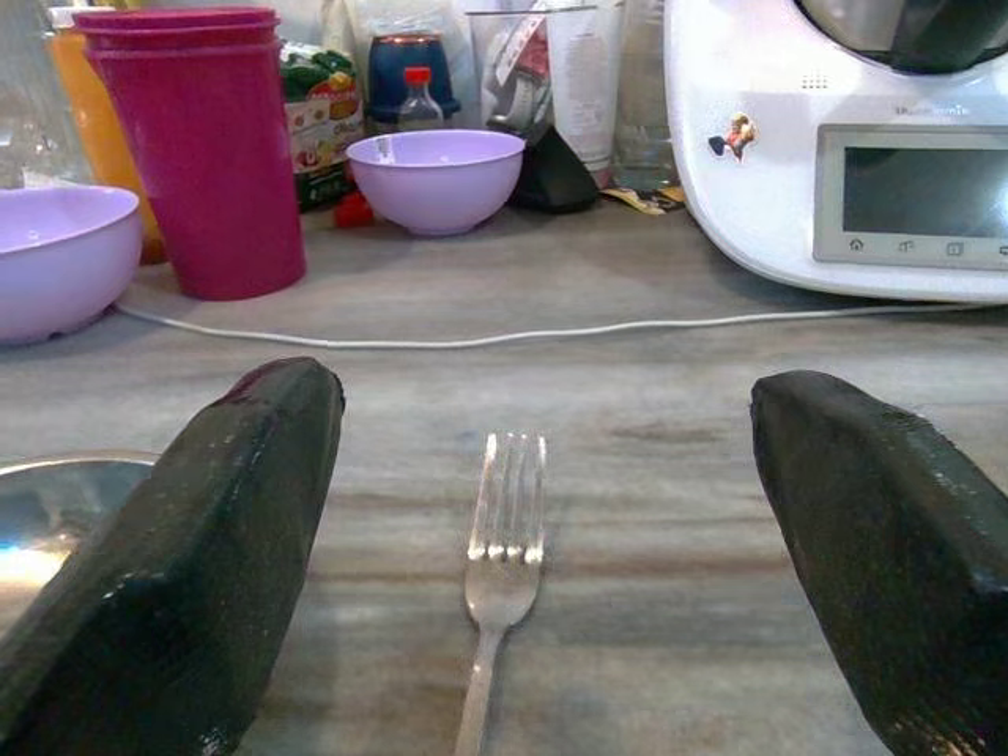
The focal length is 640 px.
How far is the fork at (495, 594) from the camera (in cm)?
20.4
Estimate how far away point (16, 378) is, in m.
0.328
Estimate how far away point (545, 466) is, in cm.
25.4
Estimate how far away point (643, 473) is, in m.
0.249
